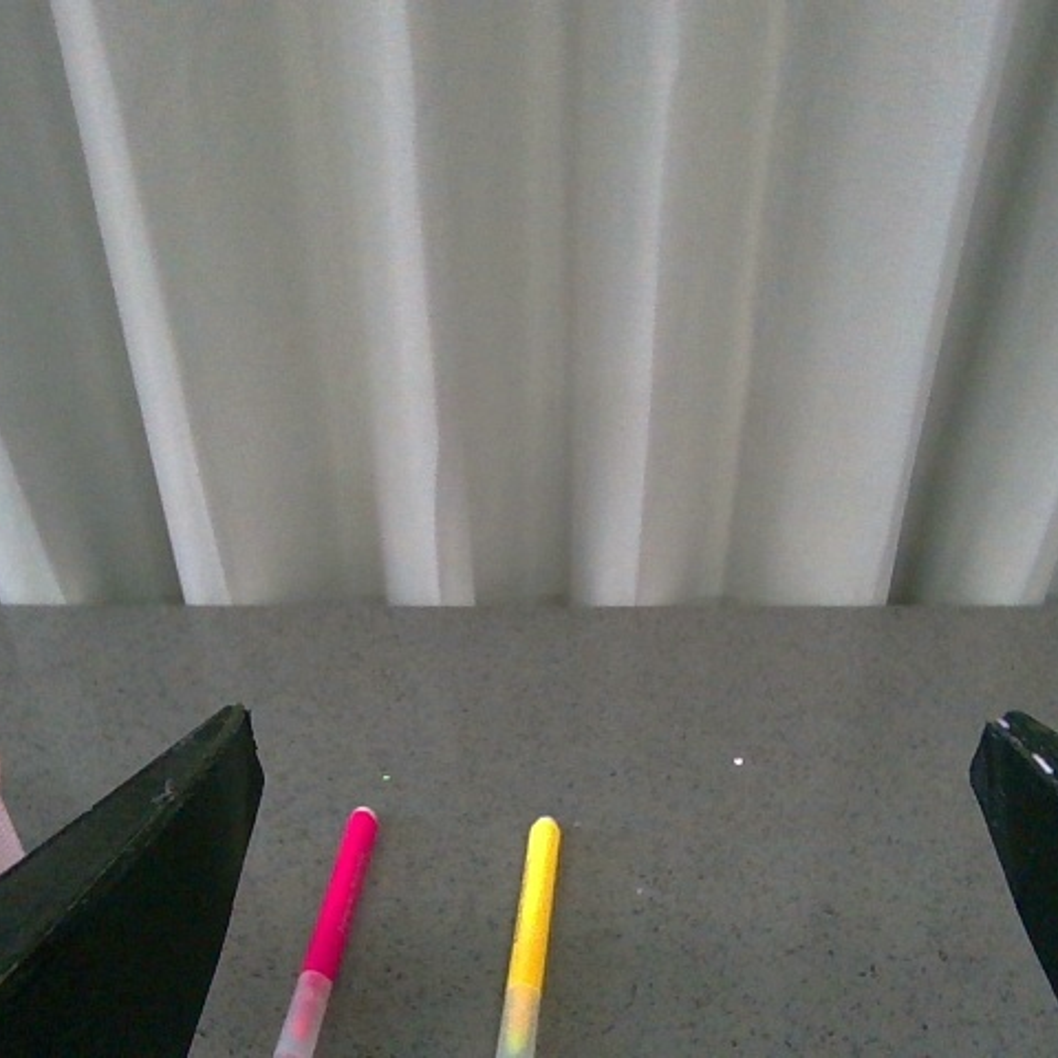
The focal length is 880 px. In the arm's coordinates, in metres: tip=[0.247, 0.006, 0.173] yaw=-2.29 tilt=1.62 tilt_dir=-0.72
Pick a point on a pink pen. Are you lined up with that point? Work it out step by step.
Pink pen: pixel (360, 836)
Going straight down, the gripper lands: below the image
Offset right in the image ~ -0.103 m
Offset up in the image ~ 0.246 m
Image right, in the arm's axes = (cos(yaw), sin(yaw)) = (cos(-2.29), sin(-2.29)) = (-0.659, -0.752)
Image up, in the arm's axes = (-sin(yaw), cos(yaw)) = (0.752, -0.659)
Move = offset right * image right + offset up * image up = -0.103 * (-0.659, -0.752) + 0.246 * (0.752, -0.659) = (0.253, -0.085) m
New position = tip + move = (0.247, 0.006) + (0.253, -0.085) = (0.500, -0.079) m
Length of the move = sqrt(0.253**2 + (-0.085)**2) = 0.267 m
Lined up (within 0.02 m)? 0.267 >= 0.02, so no
